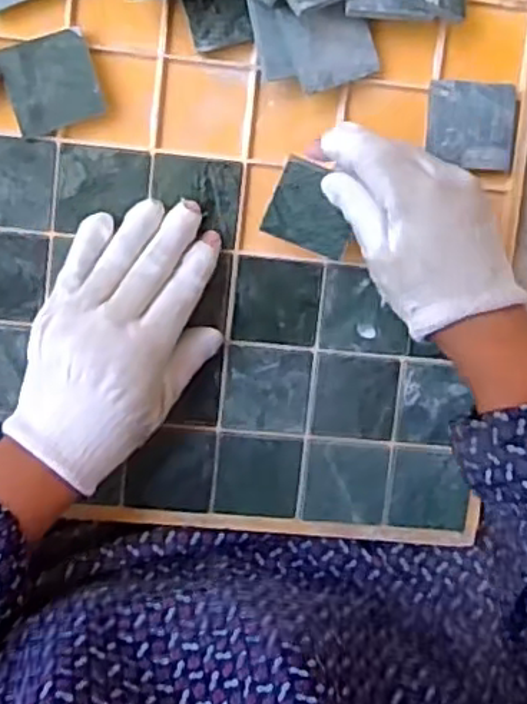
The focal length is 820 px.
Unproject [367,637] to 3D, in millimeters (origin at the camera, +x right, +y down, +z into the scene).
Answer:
(51, 140, 413)

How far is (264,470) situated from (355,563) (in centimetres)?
8.4

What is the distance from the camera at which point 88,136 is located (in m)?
0.450

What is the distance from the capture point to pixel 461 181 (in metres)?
0.382

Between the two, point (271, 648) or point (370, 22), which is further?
point (370, 22)

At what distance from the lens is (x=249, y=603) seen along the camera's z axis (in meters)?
0.390

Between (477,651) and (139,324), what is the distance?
28.5cm

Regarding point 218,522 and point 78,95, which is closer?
point 78,95

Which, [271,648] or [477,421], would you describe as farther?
[477,421]

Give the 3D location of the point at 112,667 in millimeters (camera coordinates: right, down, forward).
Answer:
(-67, 138, 368)

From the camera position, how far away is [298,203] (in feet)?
1.421

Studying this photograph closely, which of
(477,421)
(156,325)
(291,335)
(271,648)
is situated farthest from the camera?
(291,335)

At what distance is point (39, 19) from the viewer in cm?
43.8

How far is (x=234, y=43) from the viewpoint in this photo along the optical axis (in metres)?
0.447

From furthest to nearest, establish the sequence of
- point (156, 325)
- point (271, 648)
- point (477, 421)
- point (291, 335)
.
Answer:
point (291, 335) → point (156, 325) → point (477, 421) → point (271, 648)

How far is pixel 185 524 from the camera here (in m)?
0.492

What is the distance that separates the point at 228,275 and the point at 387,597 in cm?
21.9

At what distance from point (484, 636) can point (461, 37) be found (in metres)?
0.355

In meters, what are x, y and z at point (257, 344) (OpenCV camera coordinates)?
(-0.004, -0.005, 0.477)

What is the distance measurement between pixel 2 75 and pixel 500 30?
0.281 m

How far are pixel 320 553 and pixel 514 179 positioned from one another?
255 millimetres

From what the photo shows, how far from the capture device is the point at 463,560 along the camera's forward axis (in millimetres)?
519

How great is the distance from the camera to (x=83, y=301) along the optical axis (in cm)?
43.1
